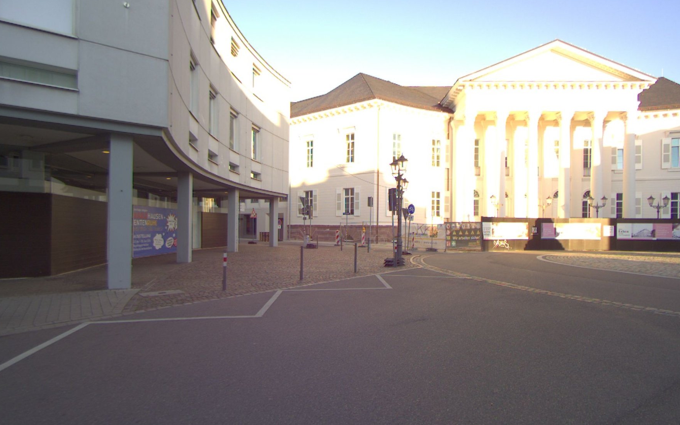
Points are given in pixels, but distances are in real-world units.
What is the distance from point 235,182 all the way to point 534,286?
15.9m

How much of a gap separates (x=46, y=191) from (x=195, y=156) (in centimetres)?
522

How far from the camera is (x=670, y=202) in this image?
128 ft

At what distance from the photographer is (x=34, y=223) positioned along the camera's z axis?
393 inches

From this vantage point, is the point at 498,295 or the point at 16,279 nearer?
the point at 498,295

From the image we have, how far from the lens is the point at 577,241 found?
31801 mm

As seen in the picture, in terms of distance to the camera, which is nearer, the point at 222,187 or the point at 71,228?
the point at 71,228

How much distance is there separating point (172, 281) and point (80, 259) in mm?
4615

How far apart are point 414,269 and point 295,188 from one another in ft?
101

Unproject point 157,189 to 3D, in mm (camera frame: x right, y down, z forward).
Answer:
(-11202, -1366, 23222)

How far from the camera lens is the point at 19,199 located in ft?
32.3

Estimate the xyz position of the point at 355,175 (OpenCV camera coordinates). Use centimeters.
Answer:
(148, -344, 3746)

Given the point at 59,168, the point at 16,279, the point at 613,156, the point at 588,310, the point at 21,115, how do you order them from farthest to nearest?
the point at 613,156 > the point at 59,168 > the point at 16,279 > the point at 21,115 > the point at 588,310

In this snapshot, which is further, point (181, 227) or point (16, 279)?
point (181, 227)

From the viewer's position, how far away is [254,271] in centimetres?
1214

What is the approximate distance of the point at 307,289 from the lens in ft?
29.5

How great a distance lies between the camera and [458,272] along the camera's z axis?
12102 millimetres

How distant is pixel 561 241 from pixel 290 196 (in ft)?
87.1

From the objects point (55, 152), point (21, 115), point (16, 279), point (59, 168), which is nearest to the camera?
point (21, 115)

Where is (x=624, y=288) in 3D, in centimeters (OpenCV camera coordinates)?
(690, 176, 931)

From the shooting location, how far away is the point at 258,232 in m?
42.2

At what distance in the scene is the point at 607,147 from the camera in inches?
1578

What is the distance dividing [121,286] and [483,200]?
122 feet
